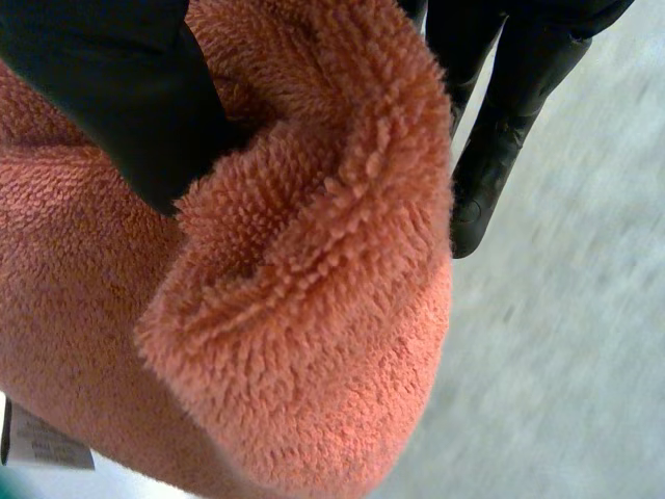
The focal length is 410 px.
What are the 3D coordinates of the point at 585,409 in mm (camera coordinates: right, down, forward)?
(279, 177, 440)

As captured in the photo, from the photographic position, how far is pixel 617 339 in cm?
44.7

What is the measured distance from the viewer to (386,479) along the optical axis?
1.425 ft

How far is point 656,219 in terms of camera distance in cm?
45.9

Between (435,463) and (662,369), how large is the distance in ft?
0.881

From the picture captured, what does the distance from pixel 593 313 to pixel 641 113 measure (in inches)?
9.43

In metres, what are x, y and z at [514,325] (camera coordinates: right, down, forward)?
(0.204, 0.088, 0.448)

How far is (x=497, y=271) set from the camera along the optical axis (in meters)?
0.454

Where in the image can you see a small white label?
(43, 443)

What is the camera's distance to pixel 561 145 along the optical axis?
1.535 feet

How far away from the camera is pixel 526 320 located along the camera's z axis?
0.449 meters

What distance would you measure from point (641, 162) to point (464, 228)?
33.2cm

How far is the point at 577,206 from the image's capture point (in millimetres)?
461

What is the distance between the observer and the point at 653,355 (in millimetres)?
445
